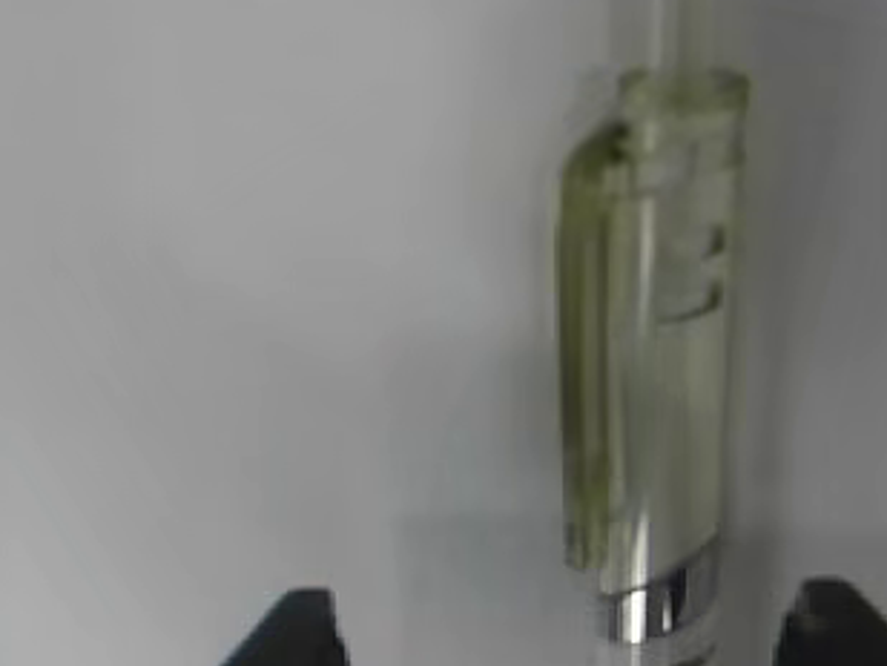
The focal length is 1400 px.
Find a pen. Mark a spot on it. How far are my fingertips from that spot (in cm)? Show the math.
Where the fingertips would meet: pixel (555, 626), depth ≈ 12.1 cm
Pen: pixel (655, 176), depth ≈ 11.3 cm
Forward = object depth - fingertip depth = 11.3 - 12.1 = -0.8 cm
Right of the fingertips ≈ 0.8 cm
Down from the fingertips ≈ -3.8 cm
Total distance = √(forward² + right² + down²) = √((-0.8)² + 0.8² + (-3.8)²) = 4.0 cm
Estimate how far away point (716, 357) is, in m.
0.123
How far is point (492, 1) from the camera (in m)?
0.121
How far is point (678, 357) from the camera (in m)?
0.119
